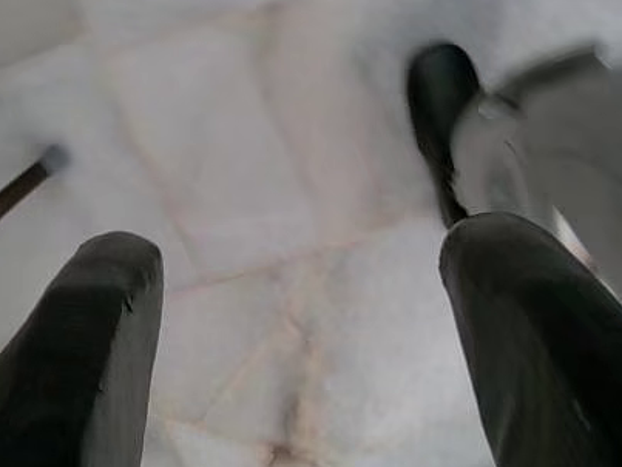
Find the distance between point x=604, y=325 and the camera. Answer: Around 2.8 in.
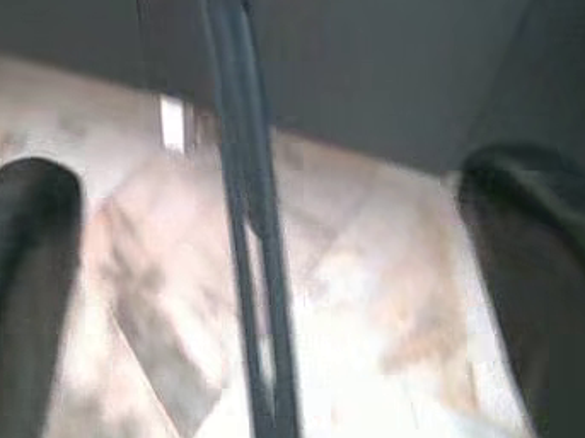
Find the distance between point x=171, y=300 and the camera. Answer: Around 36.9 in.
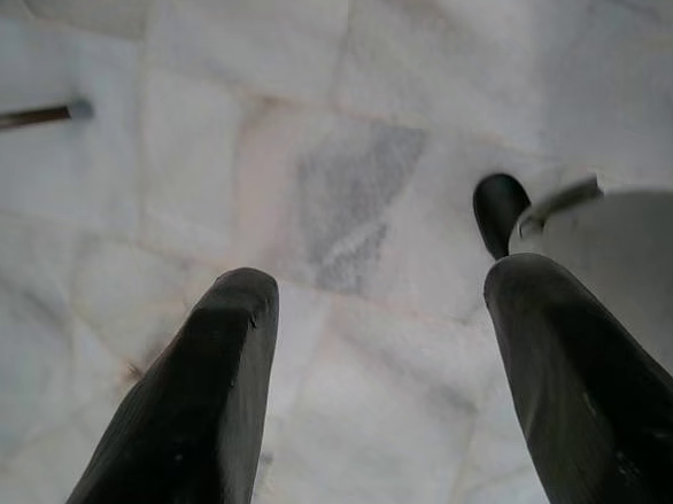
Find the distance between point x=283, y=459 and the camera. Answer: Around 30.2 in.
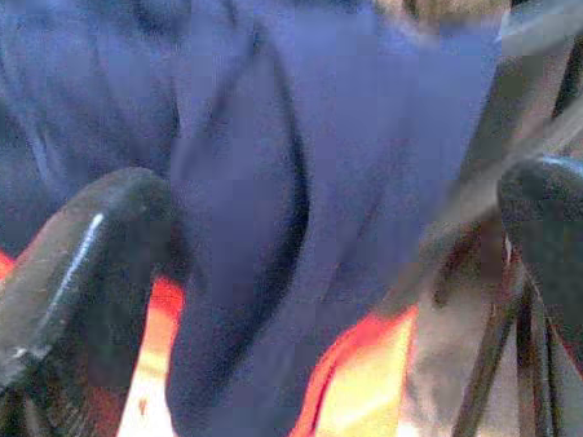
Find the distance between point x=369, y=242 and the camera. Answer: Around 4.7 in.
